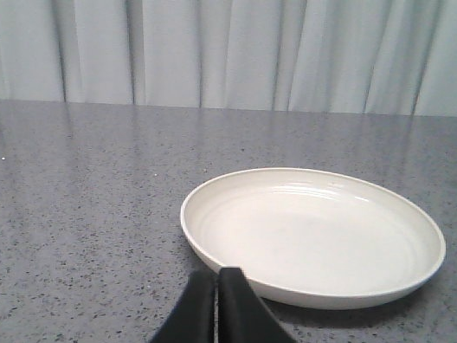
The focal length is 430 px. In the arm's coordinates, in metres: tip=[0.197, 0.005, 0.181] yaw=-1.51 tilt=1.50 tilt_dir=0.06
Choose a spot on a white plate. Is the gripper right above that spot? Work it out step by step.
White plate: at (322, 240)
Going straight down, the gripper lands: below the picture
Gap right in the picture ≈ 0.093 m
Gap up in the picture ≈ 0.195 m
Picture right, in the arm's axes = (cos(yaw), sin(yaw)) = (cos(-1.51), sin(-1.51)) = (0.061, -0.998)
Picture up, in the arm's axes = (-sin(yaw), cos(yaw)) = (0.998, 0.061)
Move = gap right · picture right + gap up · picture up = 0.093 · (0.061, -0.998) + 0.195 · (0.998, 0.061) = (0.200, -0.081) m
Goal = tip + move = (0.197, 0.005) + (0.200, -0.081) = (0.397, -0.076) m
Distance to move = √(0.200² + (-0.081)²) = 0.216 m
Lined up (within 0.02 m)? 0.216 ≥ 0.02, so no
